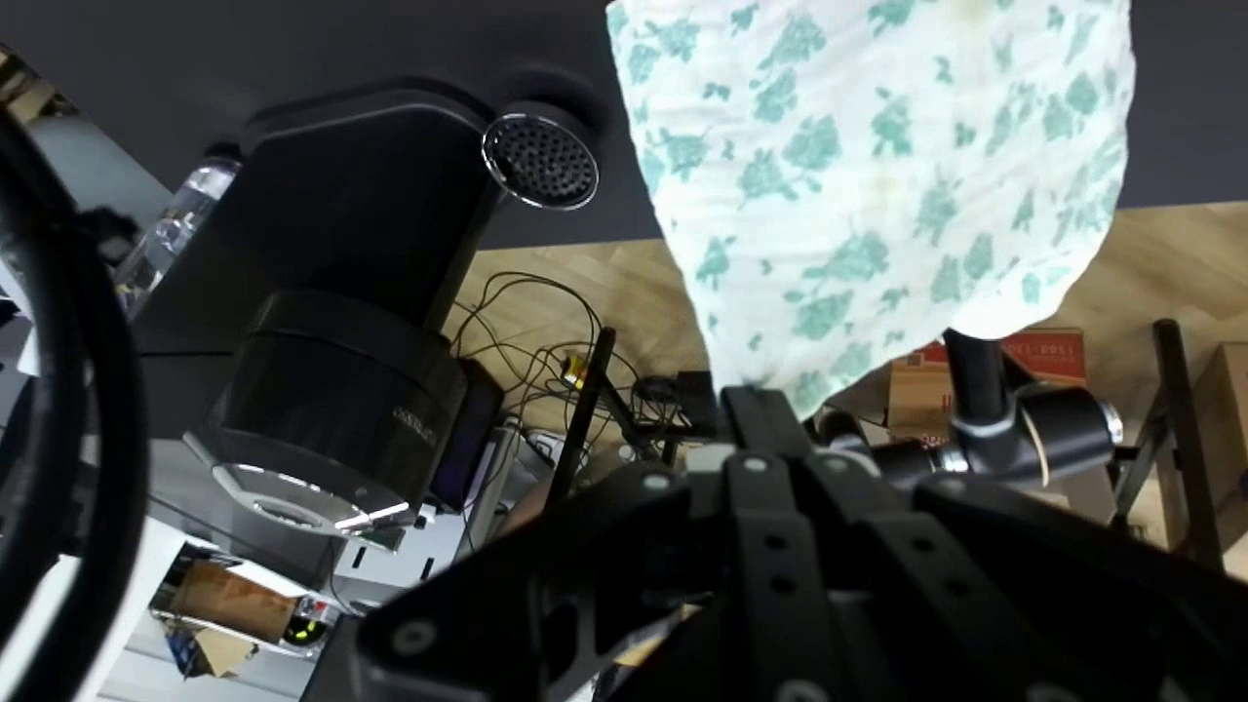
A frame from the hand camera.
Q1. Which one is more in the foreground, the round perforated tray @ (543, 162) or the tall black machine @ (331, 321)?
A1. tall black machine

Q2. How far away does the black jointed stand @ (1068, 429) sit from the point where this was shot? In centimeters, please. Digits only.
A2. 30.2

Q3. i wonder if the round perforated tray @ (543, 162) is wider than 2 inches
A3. yes

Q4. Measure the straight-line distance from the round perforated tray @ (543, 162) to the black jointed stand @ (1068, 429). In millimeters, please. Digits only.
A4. 383

